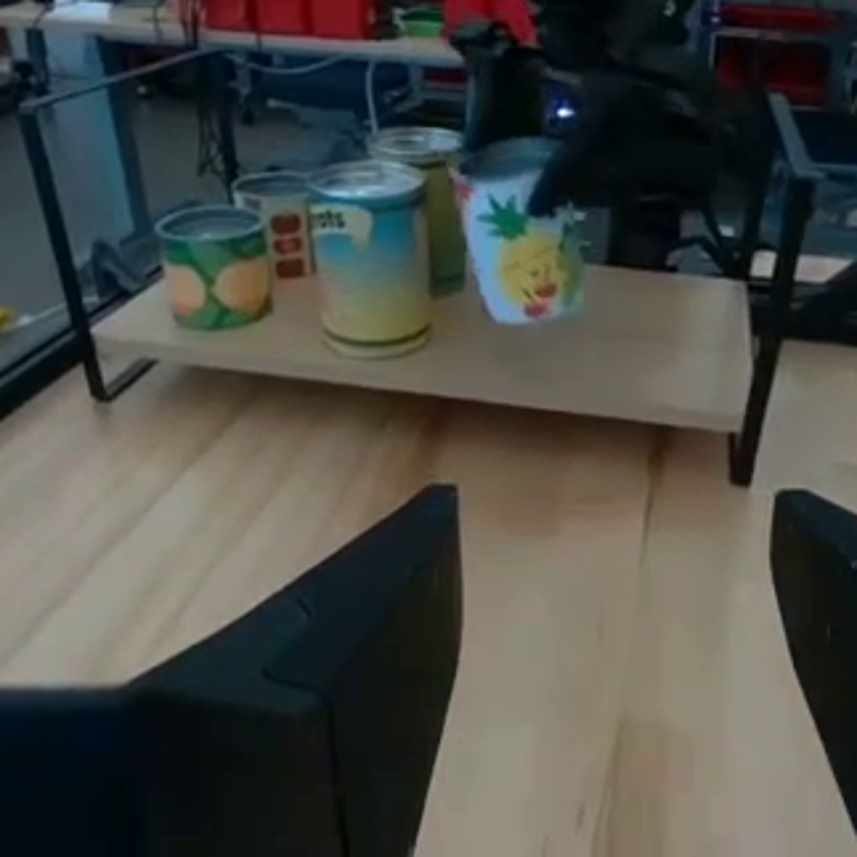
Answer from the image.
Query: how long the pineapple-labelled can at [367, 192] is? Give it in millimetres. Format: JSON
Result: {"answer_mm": 112}
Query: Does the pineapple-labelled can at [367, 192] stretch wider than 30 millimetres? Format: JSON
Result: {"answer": true}
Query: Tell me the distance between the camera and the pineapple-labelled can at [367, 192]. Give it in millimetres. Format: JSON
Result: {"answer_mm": 467}
